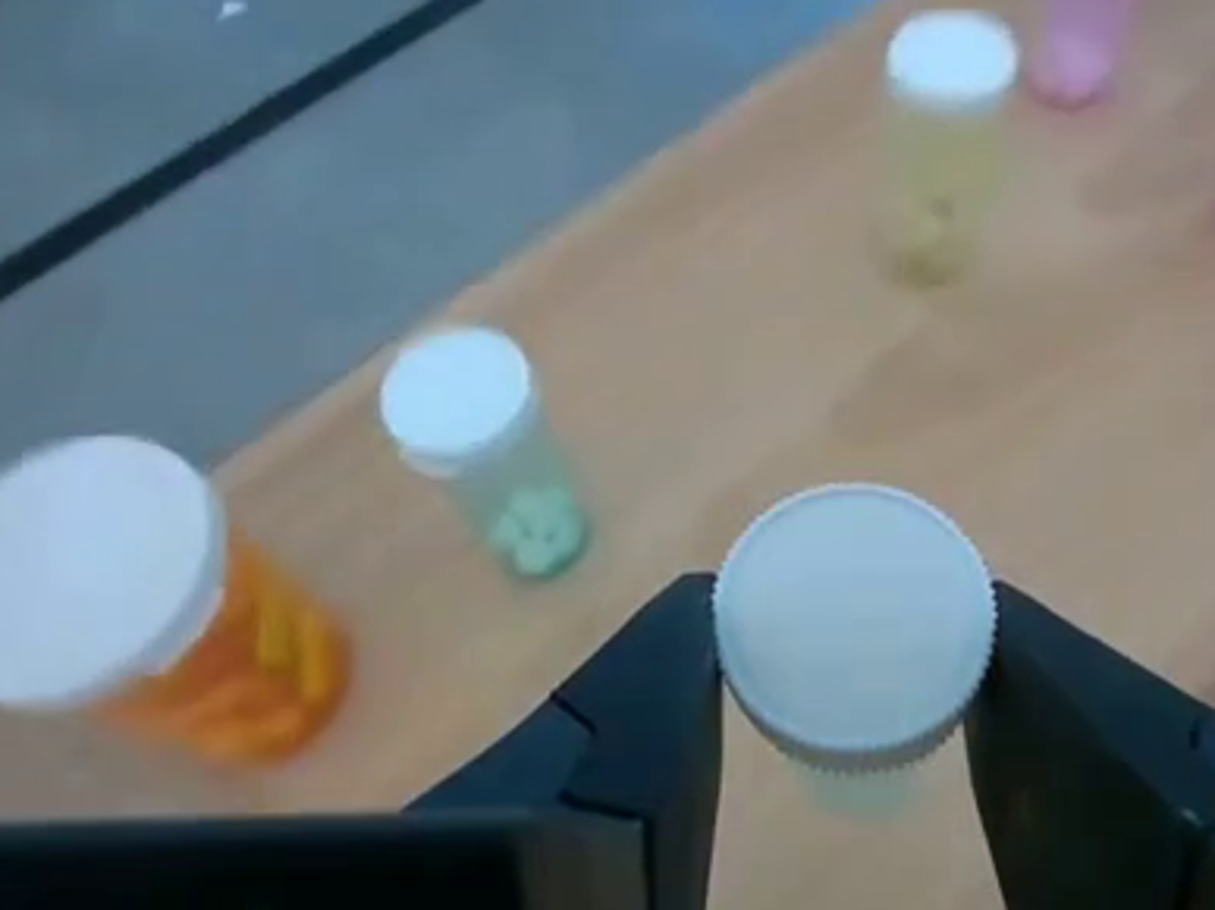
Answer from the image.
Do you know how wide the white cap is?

2.7 centimeters

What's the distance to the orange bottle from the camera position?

15.5 centimeters

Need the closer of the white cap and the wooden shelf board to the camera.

the white cap

